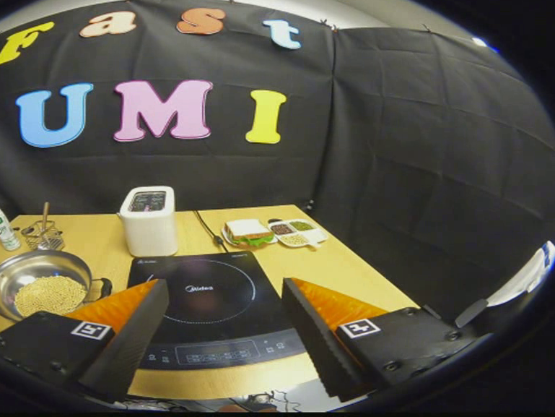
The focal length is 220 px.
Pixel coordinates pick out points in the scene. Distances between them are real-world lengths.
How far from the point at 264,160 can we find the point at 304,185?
29.8 centimetres

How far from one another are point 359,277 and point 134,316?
519 mm

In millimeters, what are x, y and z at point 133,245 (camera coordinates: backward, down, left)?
(-416, 99, 326)

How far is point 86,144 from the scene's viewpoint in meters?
0.56

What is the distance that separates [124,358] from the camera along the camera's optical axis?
0.05m

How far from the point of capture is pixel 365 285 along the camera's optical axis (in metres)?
0.46

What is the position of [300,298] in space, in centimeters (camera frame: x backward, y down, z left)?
(-11.7, 5.9, -1.6)

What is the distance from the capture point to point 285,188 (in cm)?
112.1

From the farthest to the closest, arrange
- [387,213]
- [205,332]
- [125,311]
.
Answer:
[387,213]
[205,332]
[125,311]

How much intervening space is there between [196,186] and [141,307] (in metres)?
0.85

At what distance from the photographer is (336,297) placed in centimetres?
11.7

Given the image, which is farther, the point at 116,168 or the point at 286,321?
the point at 116,168

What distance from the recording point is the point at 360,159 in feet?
3.35

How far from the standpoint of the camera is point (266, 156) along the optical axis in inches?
38.63

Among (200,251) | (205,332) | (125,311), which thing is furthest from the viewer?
(200,251)

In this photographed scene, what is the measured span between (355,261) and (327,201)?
67.2cm

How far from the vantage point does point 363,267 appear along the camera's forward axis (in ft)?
1.76

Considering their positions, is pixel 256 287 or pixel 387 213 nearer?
pixel 256 287

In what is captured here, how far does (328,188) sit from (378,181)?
309 mm

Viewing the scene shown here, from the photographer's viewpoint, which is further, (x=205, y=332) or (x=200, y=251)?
(x=200, y=251)

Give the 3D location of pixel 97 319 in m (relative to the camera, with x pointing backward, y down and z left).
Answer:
(-0.062, 0.063, 0.081)

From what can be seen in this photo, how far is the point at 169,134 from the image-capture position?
2.380ft

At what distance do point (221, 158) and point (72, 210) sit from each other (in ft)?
2.39
